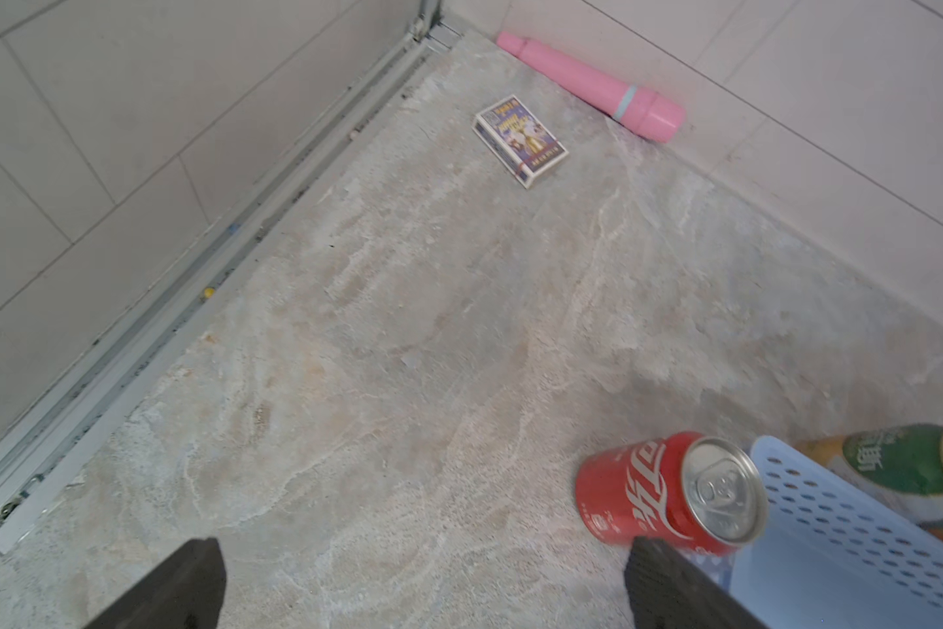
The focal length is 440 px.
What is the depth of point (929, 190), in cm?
44.0
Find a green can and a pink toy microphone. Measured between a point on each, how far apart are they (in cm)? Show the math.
Green can: at (931, 468), depth ≈ 28.7 cm
Pink toy microphone: at (652, 116), depth ≈ 48.5 cm
Offset across the image ≈ 30.5 cm
Depth offset = 48.5 − 28.7 = 19.8 cm
Total distance = √(offset across the image² + depth offset²) = √(30.5² + 19.8²) = 36.4 cm
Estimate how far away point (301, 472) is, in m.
0.303
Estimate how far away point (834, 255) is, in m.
0.500
